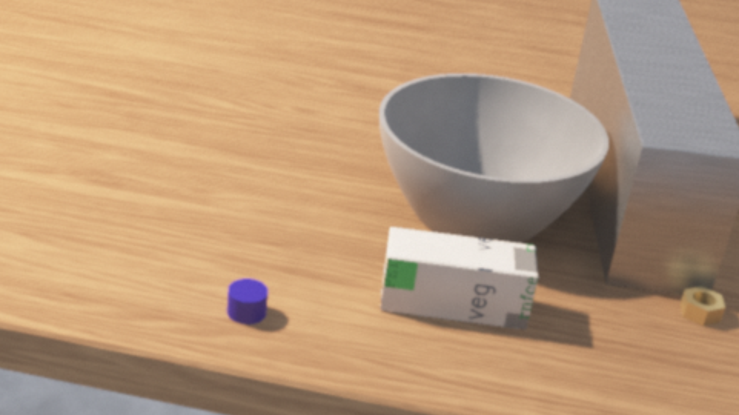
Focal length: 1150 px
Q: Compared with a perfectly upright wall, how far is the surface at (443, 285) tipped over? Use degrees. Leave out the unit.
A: 0
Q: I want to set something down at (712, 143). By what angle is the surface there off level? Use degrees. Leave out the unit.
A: 0
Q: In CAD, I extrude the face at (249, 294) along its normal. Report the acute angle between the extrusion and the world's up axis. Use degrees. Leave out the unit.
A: 2
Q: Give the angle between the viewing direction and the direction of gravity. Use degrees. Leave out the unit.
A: 58
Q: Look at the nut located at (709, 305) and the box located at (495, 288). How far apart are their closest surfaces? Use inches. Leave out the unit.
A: 3.3
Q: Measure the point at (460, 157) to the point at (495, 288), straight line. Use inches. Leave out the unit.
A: 6.1
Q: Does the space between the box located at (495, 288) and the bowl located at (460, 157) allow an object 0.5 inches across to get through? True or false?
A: true
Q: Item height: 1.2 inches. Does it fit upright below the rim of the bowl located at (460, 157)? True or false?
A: true
